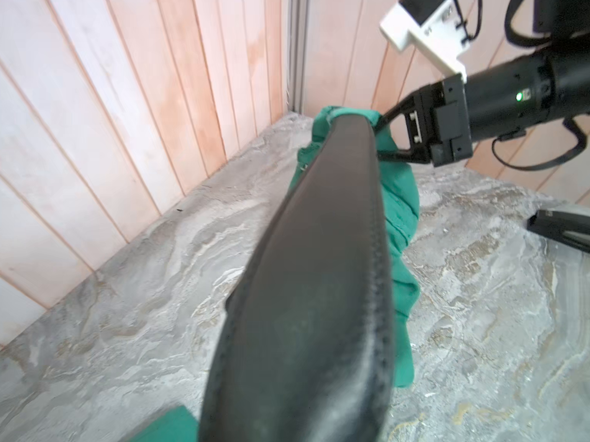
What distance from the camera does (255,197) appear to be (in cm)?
51.4

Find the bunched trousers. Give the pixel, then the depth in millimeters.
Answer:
(397, 212), 300 millimeters

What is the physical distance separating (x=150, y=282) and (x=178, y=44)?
1.165ft

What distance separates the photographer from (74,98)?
29.5cm

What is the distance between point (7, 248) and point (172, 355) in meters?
0.247

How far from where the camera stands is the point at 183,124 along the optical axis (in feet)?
1.464

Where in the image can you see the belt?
(321, 248)

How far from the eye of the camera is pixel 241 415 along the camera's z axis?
0.143 ft

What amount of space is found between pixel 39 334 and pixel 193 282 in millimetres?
224

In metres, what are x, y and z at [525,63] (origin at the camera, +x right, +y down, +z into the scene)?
(0.179, -0.117, 0.228)

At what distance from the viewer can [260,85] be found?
58.4cm

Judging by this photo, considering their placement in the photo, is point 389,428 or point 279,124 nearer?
point 389,428

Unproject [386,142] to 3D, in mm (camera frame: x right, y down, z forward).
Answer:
(93, -76, 284)

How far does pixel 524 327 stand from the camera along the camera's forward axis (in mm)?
389

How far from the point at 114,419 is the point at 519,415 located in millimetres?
469

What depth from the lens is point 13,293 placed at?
11.94 inches

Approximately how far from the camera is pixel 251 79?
551 mm

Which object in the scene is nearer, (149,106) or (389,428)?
(389,428)

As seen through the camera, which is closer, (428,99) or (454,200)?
(428,99)
